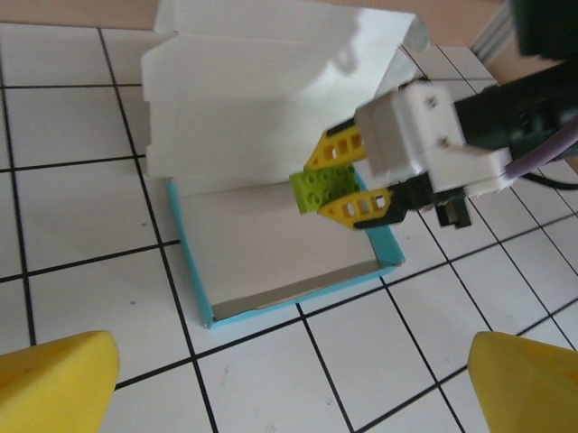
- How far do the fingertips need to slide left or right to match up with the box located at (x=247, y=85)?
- left 0.033 m
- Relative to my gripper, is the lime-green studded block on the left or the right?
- right
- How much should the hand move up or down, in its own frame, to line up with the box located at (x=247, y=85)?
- up 0.042 m
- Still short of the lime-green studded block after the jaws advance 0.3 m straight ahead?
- nope
